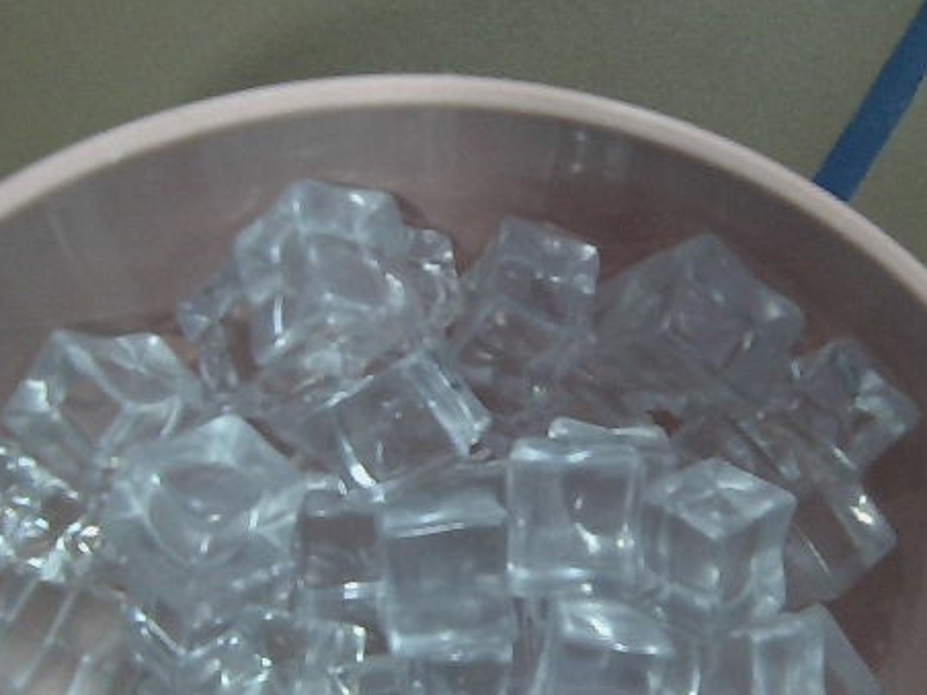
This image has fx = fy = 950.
Question: Would a gripper entering from the right border of the photo reach the ice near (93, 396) sooner than one entering from the left border?
Answer: no

Question: Gust hitting the ice on its centre-facing side: would it move right or left in the photo?
Answer: left

